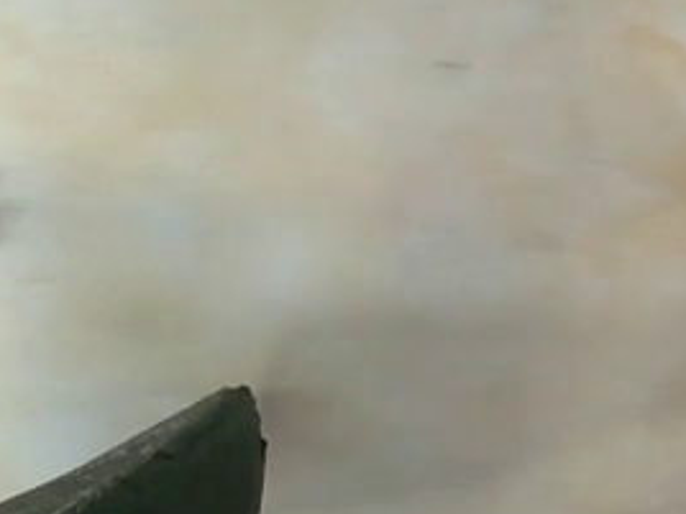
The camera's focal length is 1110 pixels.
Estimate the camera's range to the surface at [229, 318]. 0.155 meters
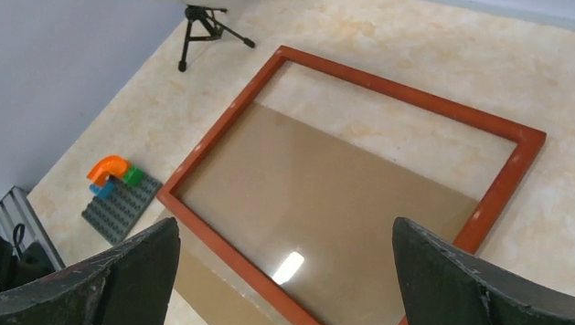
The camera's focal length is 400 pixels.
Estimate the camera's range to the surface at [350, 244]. 0.477 meters
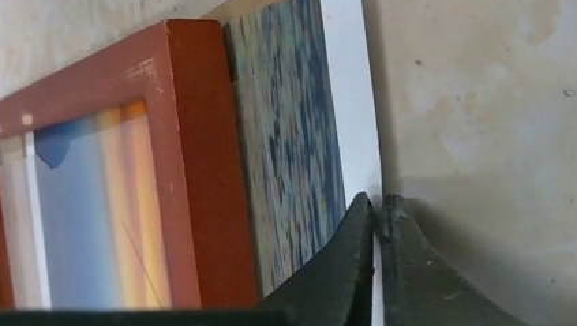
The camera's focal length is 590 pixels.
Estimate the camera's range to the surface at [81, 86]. 0.255 meters
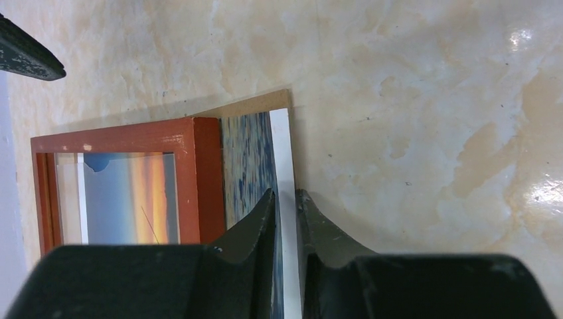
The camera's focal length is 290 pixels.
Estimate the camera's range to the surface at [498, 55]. 0.105 meters
